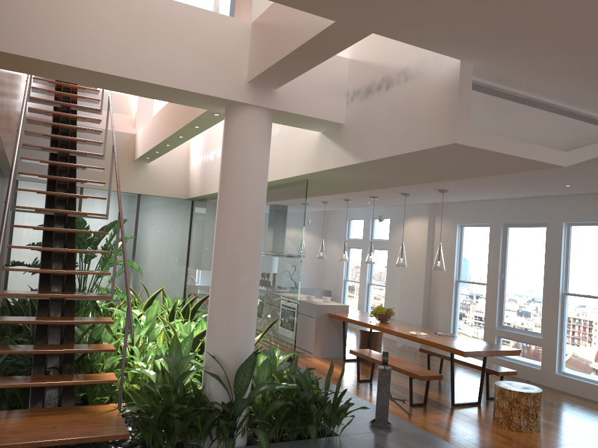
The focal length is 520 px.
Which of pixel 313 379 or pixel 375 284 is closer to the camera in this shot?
pixel 313 379

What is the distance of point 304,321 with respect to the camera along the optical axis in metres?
8.39

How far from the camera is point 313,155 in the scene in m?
4.07

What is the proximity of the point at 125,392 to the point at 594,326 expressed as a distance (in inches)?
238

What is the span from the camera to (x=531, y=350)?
7.70 m

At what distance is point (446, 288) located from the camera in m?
9.27

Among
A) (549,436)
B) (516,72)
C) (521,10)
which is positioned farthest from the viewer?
(549,436)

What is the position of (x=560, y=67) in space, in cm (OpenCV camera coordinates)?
(137, -82, 271)

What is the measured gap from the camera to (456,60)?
274cm

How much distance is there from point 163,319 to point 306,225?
7.97 metres

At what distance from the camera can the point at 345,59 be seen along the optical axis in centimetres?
371

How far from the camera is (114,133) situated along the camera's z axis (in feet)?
16.4

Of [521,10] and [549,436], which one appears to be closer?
[521,10]

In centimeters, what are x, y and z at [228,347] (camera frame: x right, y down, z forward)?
(-45, 80, 332)

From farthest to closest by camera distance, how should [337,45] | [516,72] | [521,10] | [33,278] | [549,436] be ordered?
1. [33,278]
2. [549,436]
3. [516,72]
4. [337,45]
5. [521,10]

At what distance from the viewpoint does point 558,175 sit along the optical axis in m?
4.79

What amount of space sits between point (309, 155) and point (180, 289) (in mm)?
4138

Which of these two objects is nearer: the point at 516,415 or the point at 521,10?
the point at 521,10

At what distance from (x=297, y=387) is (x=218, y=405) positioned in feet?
2.04

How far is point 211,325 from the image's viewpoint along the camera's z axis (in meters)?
3.38

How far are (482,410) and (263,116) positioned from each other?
4377mm

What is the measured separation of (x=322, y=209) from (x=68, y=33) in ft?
26.2

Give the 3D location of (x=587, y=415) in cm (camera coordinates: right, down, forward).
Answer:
(335, 222, 602)
